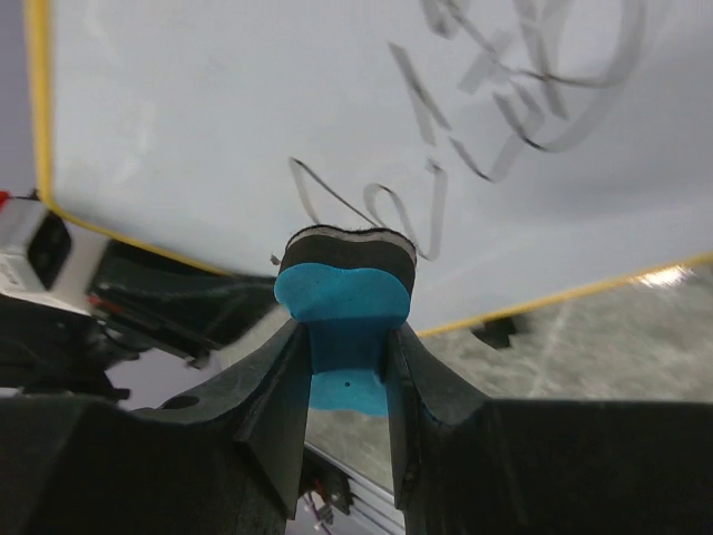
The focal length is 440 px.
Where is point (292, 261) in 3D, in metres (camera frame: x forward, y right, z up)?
(0.121, -0.020, 0.001)

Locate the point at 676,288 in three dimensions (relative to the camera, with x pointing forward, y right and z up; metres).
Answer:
(0.237, 0.171, -0.012)

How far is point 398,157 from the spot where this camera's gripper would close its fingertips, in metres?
0.099

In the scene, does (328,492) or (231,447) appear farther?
(328,492)

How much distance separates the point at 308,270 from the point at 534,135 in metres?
0.126

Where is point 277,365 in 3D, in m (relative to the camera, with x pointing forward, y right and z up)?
(0.095, -0.019, -0.022)

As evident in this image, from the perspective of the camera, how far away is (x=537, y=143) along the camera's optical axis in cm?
19.0

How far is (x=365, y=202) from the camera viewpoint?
9.62 inches

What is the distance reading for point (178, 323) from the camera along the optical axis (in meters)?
0.297

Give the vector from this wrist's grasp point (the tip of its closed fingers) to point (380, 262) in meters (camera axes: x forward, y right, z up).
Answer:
(-0.028, 0.009, 0.019)

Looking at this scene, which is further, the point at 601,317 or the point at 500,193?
the point at 601,317

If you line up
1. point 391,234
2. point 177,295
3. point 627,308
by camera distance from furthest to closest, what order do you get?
1. point 177,295
2. point 627,308
3. point 391,234

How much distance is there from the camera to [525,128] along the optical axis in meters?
0.187

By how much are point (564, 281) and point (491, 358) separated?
4.37 inches

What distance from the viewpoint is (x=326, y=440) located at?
60.4 cm

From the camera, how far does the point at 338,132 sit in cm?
20.7

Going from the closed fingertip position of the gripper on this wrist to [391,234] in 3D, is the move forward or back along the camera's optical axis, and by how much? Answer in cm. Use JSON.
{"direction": "back", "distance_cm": 2.1}

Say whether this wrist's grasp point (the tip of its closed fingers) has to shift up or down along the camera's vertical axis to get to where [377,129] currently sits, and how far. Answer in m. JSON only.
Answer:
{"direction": "up", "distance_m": 0.082}

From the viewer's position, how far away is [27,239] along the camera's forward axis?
0.231 m

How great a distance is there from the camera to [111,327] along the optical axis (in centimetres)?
29.0

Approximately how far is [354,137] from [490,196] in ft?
0.244

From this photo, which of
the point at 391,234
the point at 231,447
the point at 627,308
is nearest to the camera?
the point at 231,447

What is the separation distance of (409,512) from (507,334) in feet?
0.859

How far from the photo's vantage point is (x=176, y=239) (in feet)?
0.908

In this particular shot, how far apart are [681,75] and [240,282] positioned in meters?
0.250

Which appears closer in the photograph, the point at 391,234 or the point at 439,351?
the point at 391,234

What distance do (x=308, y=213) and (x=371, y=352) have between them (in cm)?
13.9
